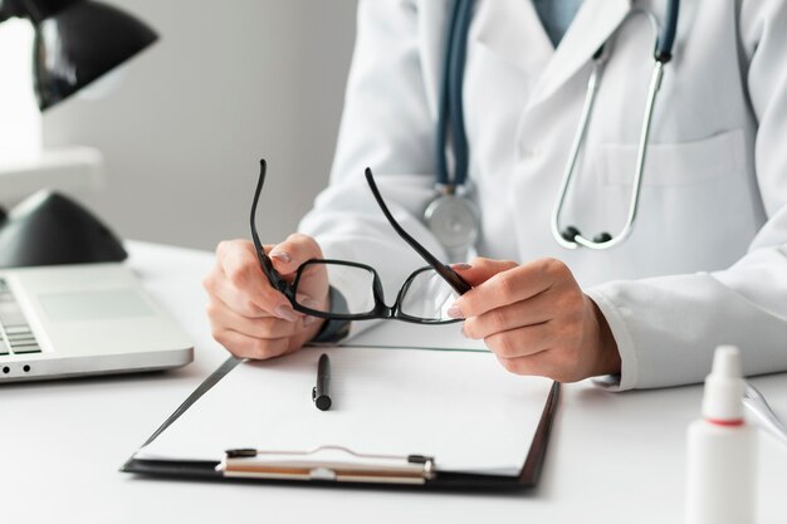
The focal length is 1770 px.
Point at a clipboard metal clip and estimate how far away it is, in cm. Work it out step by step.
Position in the image: (327, 466)
Edges: (219, 464), (433, 469)
Size in the image = sqrt((433 - 219)^2 + (469 - 464)^2) = 214 px
True size: about 11.8 cm
Depth = focal length * true size / size in the image = 1770 * 11.8 / 214 = 97.6 cm
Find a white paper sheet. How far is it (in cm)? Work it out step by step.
Position in the image: (370, 407)
Edges: (136, 456), (543, 403)
Size in the image = sqrt((543 - 136)^2 + (456 - 403)^2) = 410 px
True size: about 24.8 cm
Depth = focal length * true size / size in the image = 1770 * 24.8 / 410 = 107.1 cm
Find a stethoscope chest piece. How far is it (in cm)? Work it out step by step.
Position in the image: (453, 224)
Edges: (443, 194), (464, 256)
Size in the image = sqrt((464 - 443)^2 + (256 - 194)^2) = 65 px
True size: about 5.5 cm
Depth = focal length * true size / size in the image = 1770 * 5.5 / 65 = 149.8 cm
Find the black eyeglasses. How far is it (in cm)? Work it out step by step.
Position in the image: (366, 280)
Edges: (255, 248), (451, 300)
Size in the image = sqrt((451 - 255)^2 + (300 - 248)^2) = 203 px
True size: about 12.9 cm
Depth = focal length * true size / size in the image = 1770 * 12.9 / 203 = 112.5 cm
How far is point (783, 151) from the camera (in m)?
1.275
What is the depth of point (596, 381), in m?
1.156
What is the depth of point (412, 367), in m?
1.169
